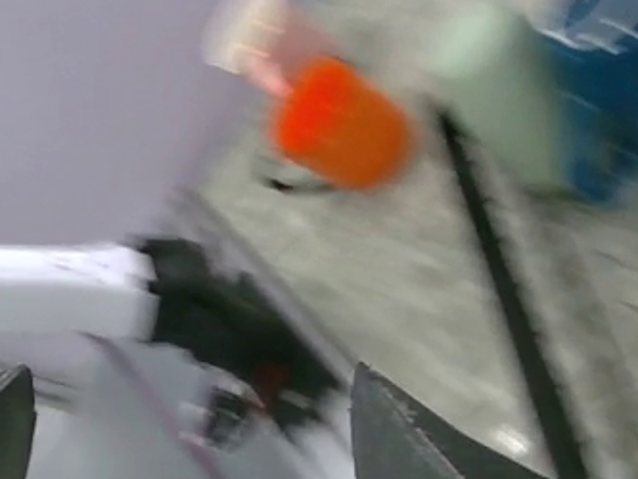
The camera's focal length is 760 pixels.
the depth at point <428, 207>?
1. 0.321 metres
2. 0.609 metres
2
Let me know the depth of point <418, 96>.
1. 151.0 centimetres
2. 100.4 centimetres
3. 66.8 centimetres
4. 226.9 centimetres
3
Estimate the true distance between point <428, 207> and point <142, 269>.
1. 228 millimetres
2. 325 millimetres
1
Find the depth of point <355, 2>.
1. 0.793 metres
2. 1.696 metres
1
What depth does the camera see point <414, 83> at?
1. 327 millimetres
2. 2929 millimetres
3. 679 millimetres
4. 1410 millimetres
3
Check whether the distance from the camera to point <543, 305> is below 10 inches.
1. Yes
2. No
2
